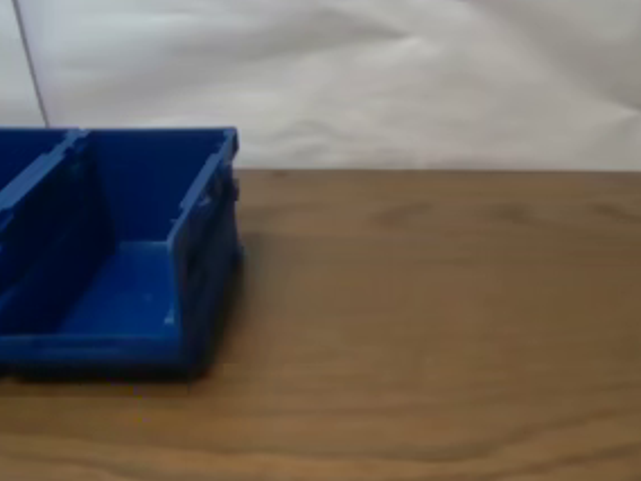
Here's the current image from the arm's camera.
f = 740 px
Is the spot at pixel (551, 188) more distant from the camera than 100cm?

No

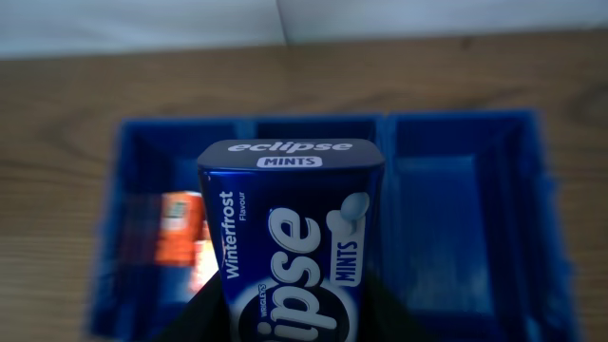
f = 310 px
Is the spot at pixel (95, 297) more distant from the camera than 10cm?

Yes

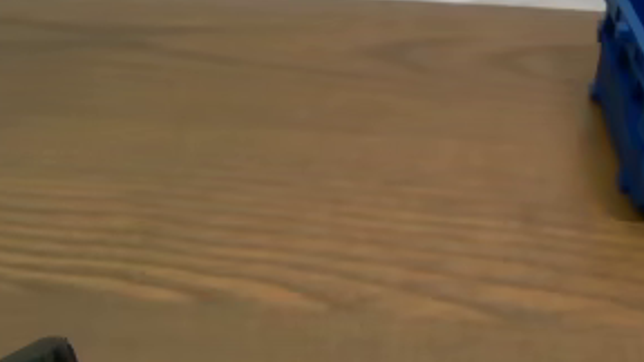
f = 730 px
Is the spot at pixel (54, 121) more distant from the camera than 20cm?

Yes

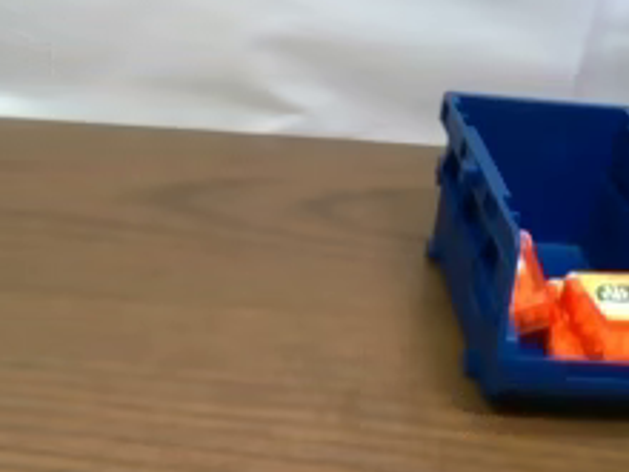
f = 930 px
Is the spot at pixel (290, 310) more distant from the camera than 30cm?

Yes

